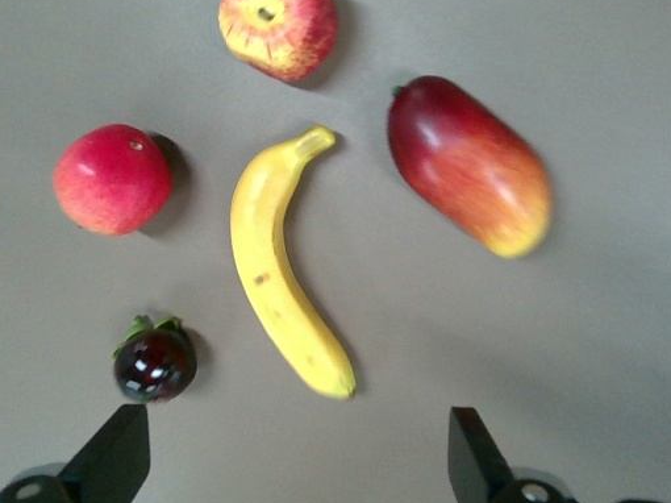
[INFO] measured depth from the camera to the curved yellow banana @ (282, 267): 14 inches
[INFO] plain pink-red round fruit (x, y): (111, 179)
